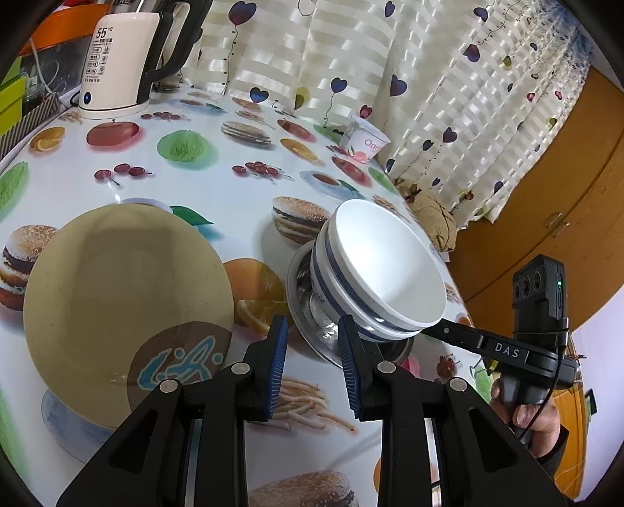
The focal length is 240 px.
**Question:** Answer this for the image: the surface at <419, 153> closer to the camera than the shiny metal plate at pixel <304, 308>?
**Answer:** no

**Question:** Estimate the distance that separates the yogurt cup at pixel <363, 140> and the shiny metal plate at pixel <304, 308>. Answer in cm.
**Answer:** 47.2

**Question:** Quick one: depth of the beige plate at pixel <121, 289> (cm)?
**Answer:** 11.8

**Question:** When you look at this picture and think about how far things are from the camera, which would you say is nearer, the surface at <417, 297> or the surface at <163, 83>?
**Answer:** surface at <417, 297>

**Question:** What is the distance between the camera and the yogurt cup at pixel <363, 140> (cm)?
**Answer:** 49.1

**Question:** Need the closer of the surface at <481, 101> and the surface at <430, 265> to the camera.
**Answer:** surface at <430, 265>

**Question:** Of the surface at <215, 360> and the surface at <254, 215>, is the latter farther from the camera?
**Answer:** yes

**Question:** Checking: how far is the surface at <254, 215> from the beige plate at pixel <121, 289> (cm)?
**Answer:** 15.9

